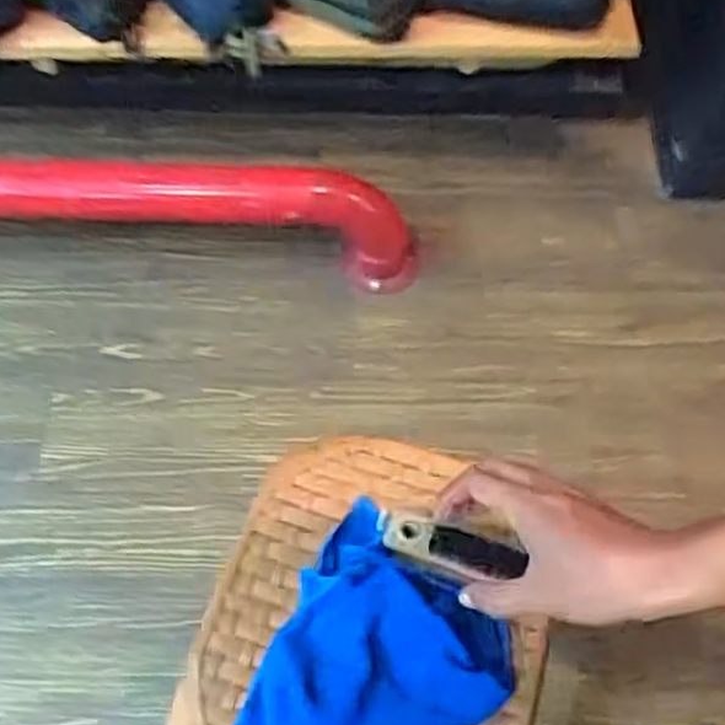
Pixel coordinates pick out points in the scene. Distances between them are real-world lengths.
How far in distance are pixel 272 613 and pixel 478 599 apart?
188mm

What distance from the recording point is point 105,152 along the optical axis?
159.4 cm

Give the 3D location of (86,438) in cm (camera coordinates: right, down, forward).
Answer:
(-40.3, 11.0, 119.1)

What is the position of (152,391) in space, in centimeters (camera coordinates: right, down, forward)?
(-31.7, 4.4, 123.9)

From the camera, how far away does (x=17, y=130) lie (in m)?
1.51

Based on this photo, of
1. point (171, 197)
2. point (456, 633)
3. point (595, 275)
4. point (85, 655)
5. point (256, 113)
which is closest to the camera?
point (456, 633)

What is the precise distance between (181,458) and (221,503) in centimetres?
8.9

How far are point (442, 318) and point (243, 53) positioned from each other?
49.6 centimetres

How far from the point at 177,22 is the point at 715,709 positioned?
1128 mm

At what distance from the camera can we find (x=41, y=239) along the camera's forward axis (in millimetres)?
1354

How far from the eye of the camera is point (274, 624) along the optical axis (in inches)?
25.06

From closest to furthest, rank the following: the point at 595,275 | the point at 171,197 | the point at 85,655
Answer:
the point at 85,655, the point at 171,197, the point at 595,275

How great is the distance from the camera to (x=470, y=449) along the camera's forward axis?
1190 millimetres

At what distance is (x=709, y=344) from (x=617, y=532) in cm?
92.8

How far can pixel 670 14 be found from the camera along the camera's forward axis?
132.5cm

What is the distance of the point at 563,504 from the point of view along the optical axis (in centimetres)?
49.6

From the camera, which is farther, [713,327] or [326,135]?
[326,135]

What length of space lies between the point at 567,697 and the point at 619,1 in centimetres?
88.2

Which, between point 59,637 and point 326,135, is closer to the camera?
point 59,637

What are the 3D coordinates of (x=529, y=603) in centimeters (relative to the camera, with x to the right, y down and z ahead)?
(9.8, 14.3, 49.4)

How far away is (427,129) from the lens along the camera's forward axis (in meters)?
1.53

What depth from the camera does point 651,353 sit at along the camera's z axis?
50.91 inches

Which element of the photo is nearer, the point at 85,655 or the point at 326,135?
the point at 85,655
